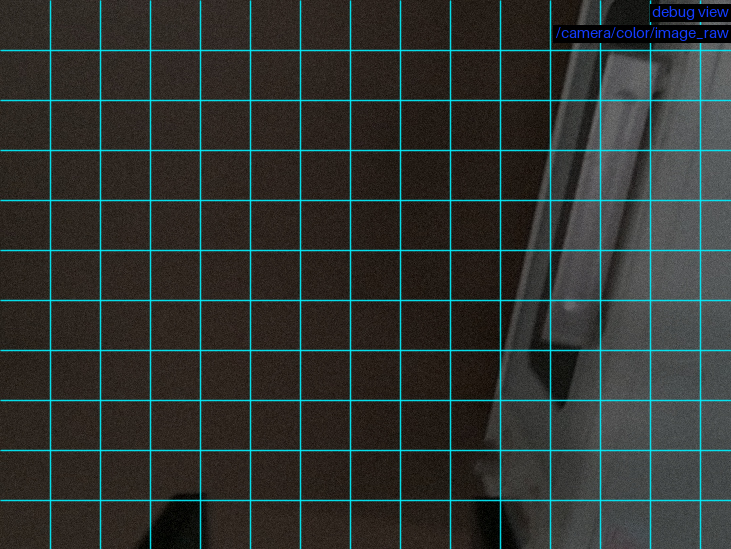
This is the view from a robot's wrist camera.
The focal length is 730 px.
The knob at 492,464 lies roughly 31 centimetres from the fingertips.
